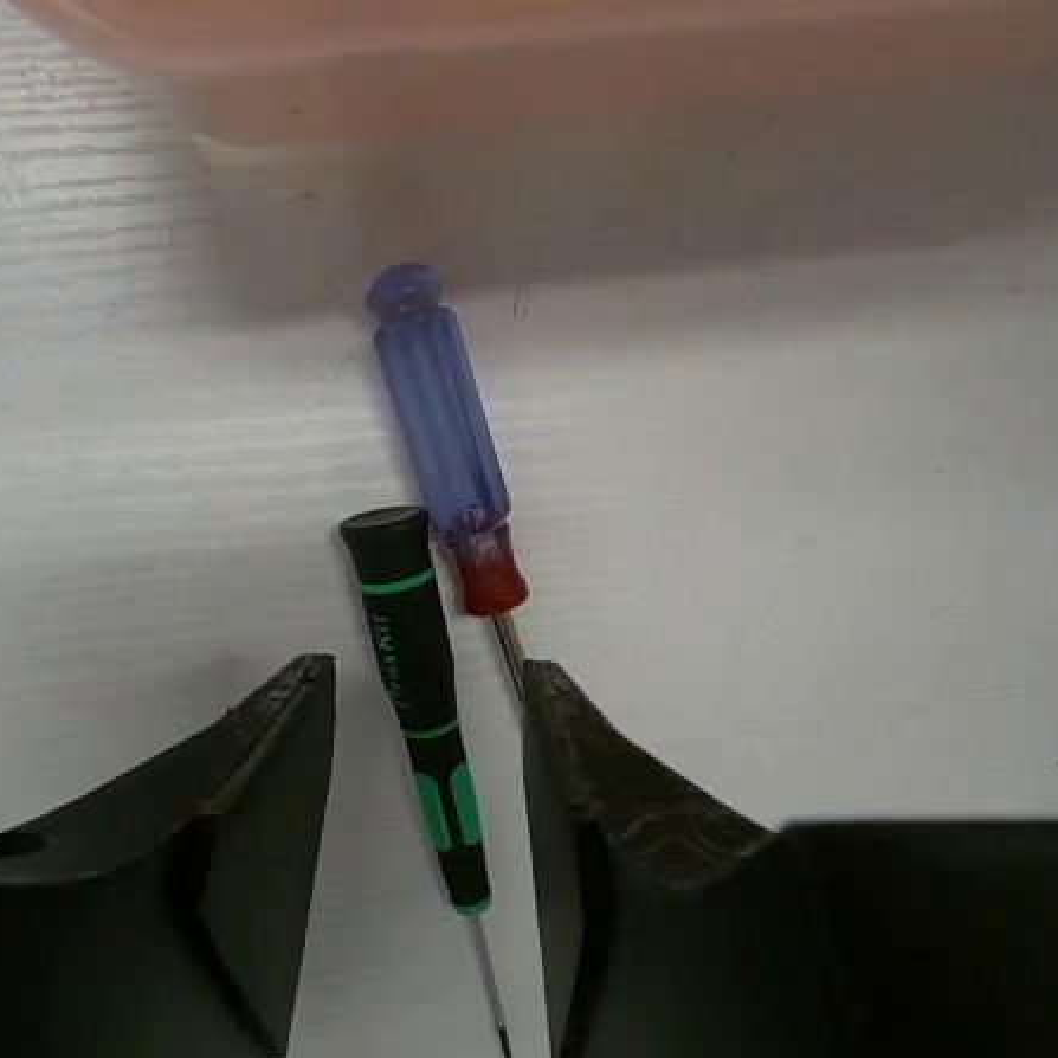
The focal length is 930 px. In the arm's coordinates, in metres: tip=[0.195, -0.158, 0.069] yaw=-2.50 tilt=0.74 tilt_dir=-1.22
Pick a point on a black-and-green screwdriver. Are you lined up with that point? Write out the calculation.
Black-and-green screwdriver: at (413, 687)
Going straight down, the gripper lands at: (378, 619)
Offset right in the picture ≈ 0.007 m
Offset up in the picture ≈ -0.015 m
Picture right, in the arm's axes = (cos(yaw), sin(yaw)) = (cos(-2.50), sin(-2.50)) = (-0.801, -0.598)
Picture up, in the arm's axes = (-sin(yaw), cos(yaw)) = (0.598, -0.801)
Move = offset right × picture right + offset up × picture up = 0.007 × (-0.801, -0.598) + (-0.015) × (0.598, -0.801) = (-0.015, 0.008) m
Target = tip + move = (0.195, -0.158) + (-0.015, 0.008) = (0.180, -0.150) m
Length of the move = √((-0.015)² + 0.008²) = 0.017 m
Lined up (within 0.02 m)? 0.017 < 0.02, so yes
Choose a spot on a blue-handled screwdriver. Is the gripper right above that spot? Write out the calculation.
Blue-handled screwdriver: at (439, 439)
Going straight down, the gripper lands at: (378, 619)
Offset right in the picture ≈ 0.013 m
Offset up in the picture ≈ 0.036 m
Picture right, in the arm's axes = (cos(yaw), sin(yaw)) = (cos(-2.50), sin(-2.50)) = (-0.801, -0.598)
Picture up, in the arm's axes = (-sin(yaw), cos(yaw)) = (0.598, -0.801)
Move = offset right × picture right + offset up × picture up = 0.013 × (-0.801, -0.598) + 0.036 × (0.598, -0.801) = (0.011, -0.037) m
Target = tip + move = (0.195, -0.158) + (0.011, -0.037) = (0.206, -0.195) m
Length of the move = √(0.011² + (-0.037)²) = 0.039 m
Lined up (within 0.02 m)? 0.039 ≥ 0.02, so no
